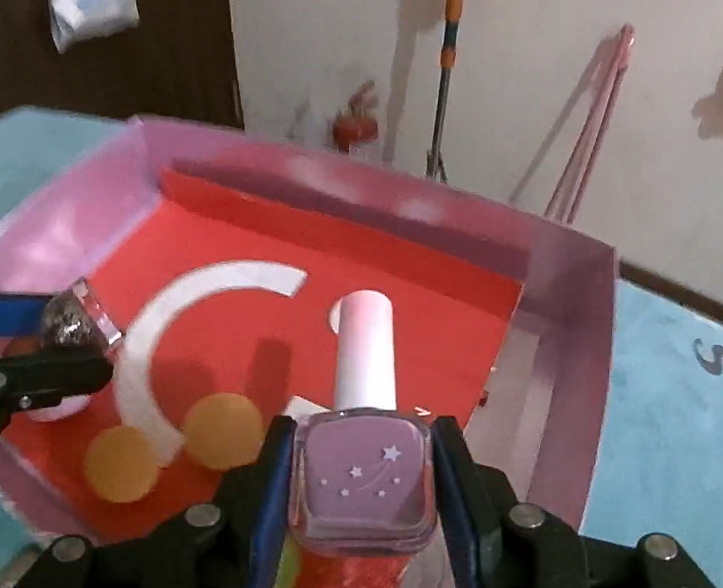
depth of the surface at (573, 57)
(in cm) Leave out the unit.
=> 88.9
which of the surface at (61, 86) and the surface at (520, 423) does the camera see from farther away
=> surface at (61, 86)
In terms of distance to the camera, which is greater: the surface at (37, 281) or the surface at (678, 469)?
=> surface at (37, 281)
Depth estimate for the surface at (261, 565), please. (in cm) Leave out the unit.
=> 7.1
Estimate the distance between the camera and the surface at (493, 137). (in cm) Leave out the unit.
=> 114.4
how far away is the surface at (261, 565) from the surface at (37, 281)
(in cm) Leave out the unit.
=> 26.3
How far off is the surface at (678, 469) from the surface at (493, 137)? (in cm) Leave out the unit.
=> 109.3
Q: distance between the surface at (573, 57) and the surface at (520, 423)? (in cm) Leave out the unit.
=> 100.4
